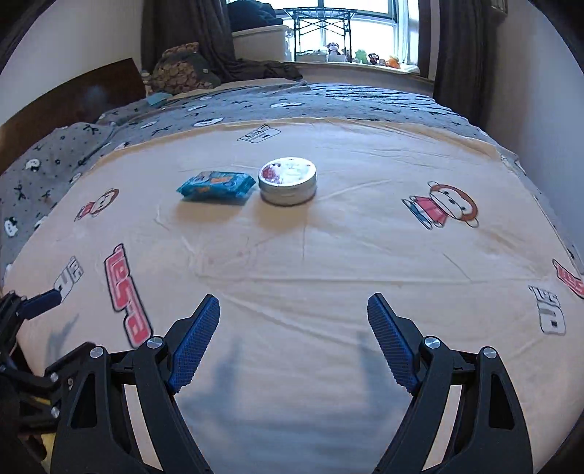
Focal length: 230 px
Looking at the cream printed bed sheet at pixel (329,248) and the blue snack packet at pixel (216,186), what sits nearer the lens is the cream printed bed sheet.
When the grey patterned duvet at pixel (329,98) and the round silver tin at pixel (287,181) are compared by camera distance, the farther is the grey patterned duvet.
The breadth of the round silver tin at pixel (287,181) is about 6.6 centimetres.
